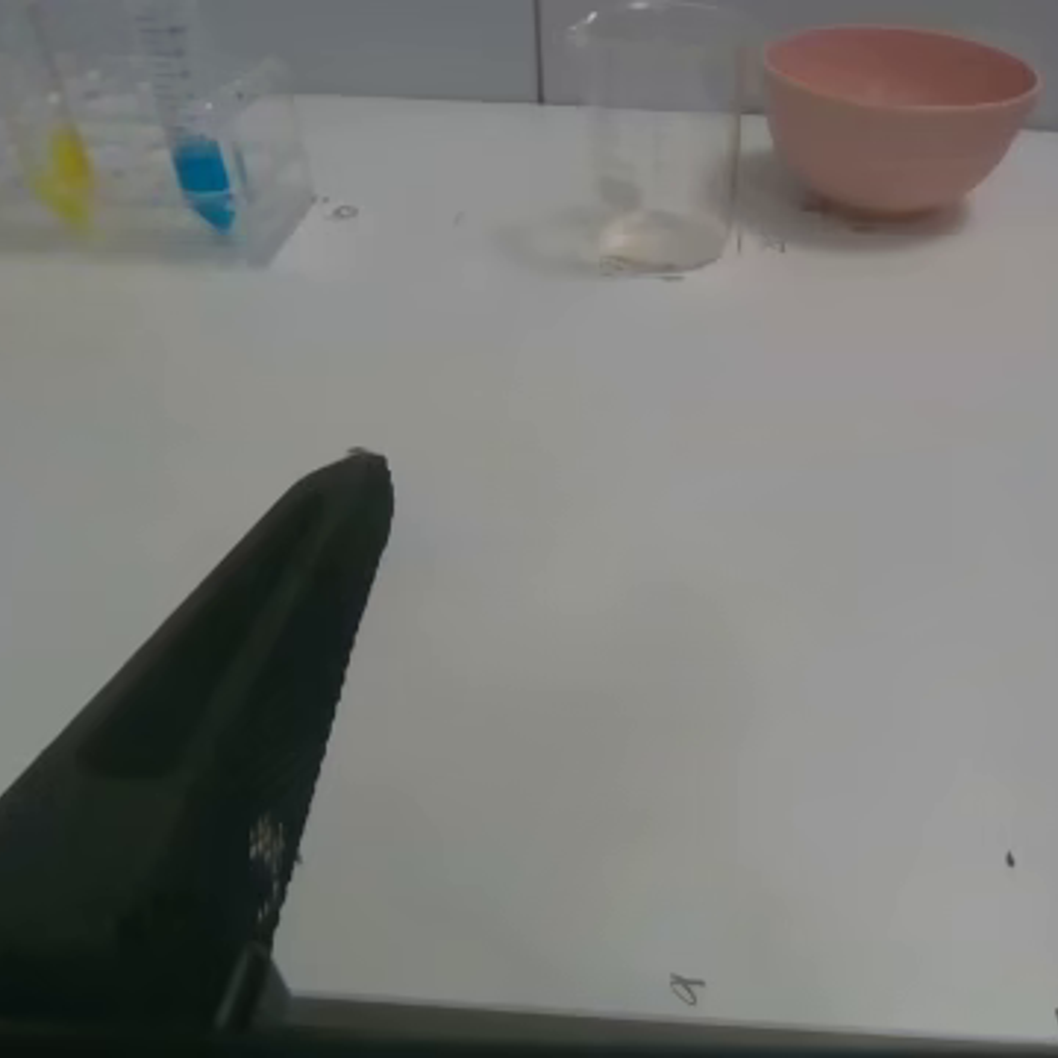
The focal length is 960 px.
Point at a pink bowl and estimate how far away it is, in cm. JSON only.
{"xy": [936, 77], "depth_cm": 56.1}
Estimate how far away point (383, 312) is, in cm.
43.9
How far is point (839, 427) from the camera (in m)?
0.382
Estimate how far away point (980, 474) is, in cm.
36.2
